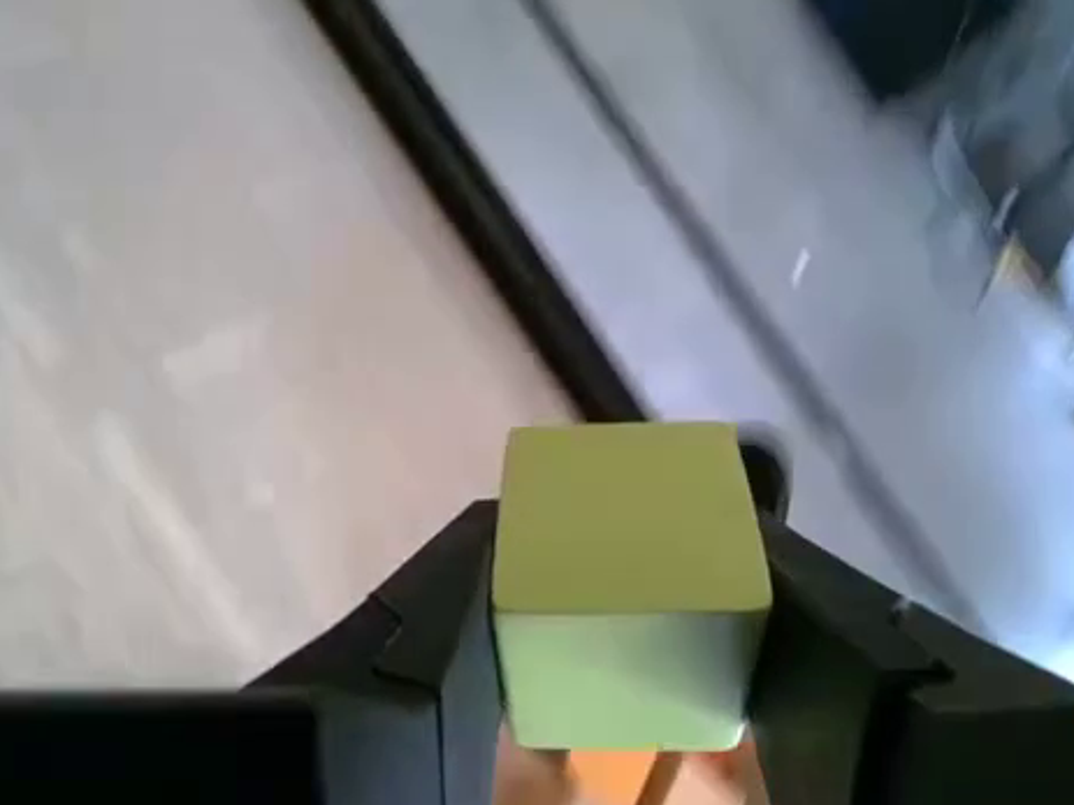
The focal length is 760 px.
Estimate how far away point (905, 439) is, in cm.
197.0
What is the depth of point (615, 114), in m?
1.743
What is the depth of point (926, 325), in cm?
219.7
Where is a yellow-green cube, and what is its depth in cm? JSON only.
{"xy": [629, 560], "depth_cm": 8.6}
